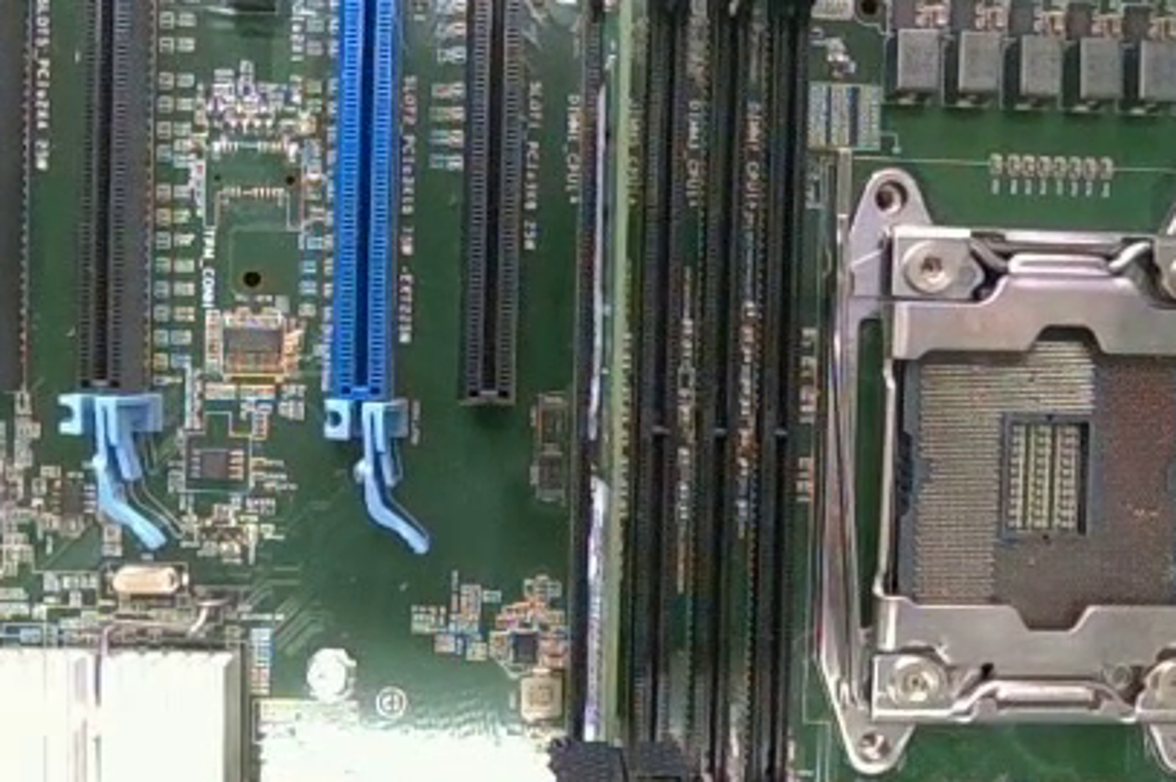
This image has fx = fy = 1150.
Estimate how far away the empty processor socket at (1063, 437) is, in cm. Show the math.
Real size ≈ 8.4 cm
Endpoints: (1048, 723), (1074, 231)
Apparent size = sqrt((1074 - 1048)^2 + (723 - 231)^2) = 493 px
Depth = focal length * real size / apparent size = 1150 * 8.4 / 493 = 19.6 cm
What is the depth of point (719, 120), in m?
0.192
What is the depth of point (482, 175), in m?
0.190
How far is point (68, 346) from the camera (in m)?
0.189
